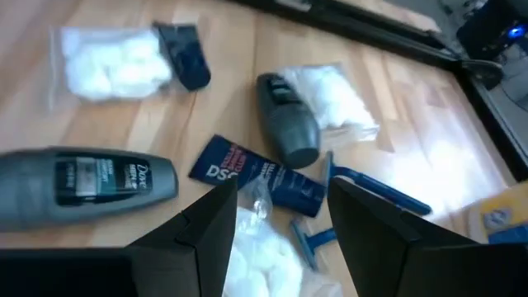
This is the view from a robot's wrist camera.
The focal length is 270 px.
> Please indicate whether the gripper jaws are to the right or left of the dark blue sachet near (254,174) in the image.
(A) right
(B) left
(A) right
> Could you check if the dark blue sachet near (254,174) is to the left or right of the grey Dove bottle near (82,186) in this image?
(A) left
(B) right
(B) right
